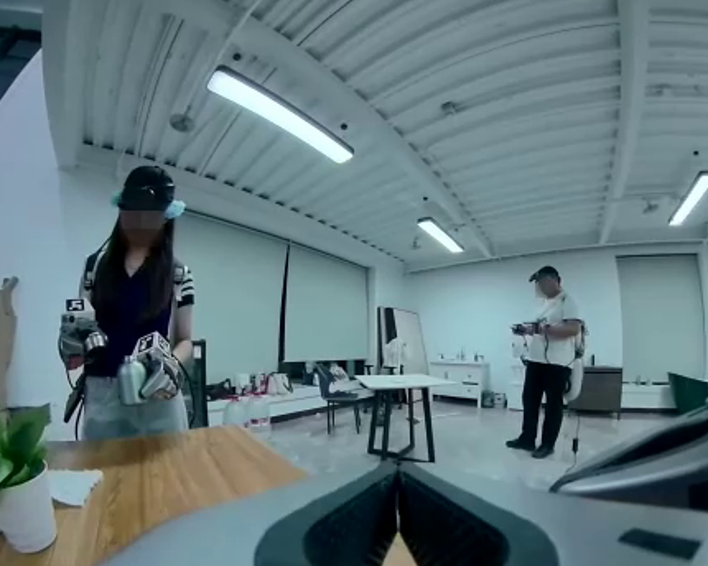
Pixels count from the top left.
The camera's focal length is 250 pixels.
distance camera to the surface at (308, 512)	54 mm
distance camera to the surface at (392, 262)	5285 mm
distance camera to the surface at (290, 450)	2103 mm
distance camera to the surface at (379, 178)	2980 mm
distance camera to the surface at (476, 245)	3934 mm
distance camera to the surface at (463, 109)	1864 mm
